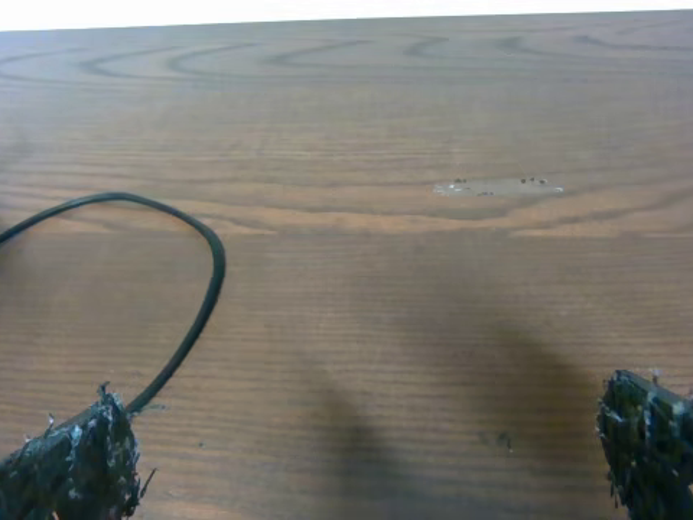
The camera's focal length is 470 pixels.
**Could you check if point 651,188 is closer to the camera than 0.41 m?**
Yes

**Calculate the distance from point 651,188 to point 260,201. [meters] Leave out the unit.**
0.255

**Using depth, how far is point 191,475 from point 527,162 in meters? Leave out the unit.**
0.281

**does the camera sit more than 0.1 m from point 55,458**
No

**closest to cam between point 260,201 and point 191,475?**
point 191,475

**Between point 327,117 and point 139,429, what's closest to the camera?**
point 139,429

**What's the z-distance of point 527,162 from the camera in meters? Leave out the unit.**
0.326

